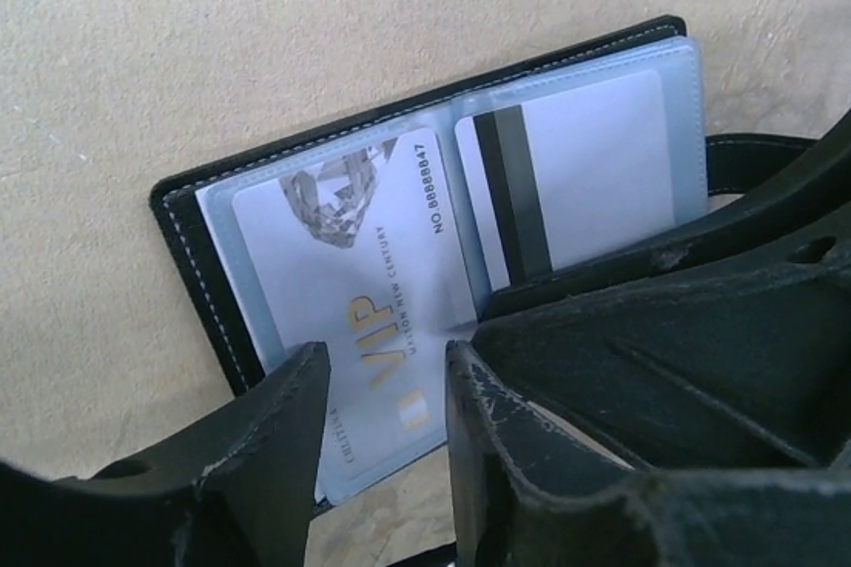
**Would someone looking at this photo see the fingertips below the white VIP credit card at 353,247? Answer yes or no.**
Yes

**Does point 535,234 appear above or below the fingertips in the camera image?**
Above

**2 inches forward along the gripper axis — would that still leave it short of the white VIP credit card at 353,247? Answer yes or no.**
No

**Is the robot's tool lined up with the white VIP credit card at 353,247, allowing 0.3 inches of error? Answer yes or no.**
No

